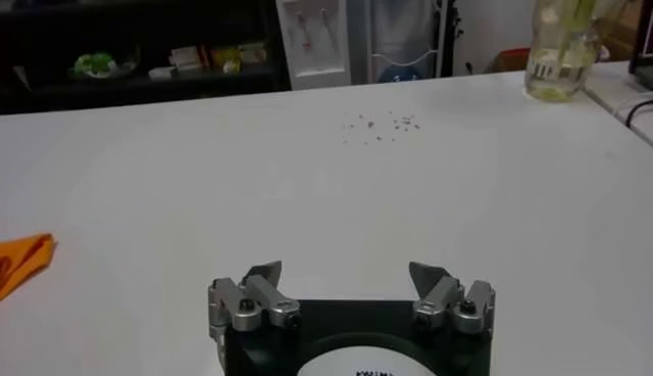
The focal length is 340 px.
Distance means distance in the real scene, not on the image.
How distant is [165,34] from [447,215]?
80.58 inches

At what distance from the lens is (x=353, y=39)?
6.104ft

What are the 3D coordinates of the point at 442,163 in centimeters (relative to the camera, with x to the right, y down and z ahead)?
(14.3, -3.2, 42.7)

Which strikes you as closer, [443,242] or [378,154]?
[443,242]

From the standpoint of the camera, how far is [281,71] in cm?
177.8

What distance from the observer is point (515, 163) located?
410 millimetres

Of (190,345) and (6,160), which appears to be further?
(6,160)

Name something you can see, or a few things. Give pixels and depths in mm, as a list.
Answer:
- shirt (20, 261): 369 mm

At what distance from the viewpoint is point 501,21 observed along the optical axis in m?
1.791

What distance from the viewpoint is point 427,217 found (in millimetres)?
359

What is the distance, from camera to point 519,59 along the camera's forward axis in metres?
1.832

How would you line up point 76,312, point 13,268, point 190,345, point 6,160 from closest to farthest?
point 190,345
point 76,312
point 13,268
point 6,160

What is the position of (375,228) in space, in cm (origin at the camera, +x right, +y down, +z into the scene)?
(4.8, 4.1, 35.5)

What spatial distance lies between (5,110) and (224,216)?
2.692 metres

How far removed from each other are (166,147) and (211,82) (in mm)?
1357

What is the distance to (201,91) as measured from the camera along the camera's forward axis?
2002mm

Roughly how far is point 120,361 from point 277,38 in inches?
71.11

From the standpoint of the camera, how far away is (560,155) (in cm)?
41.3
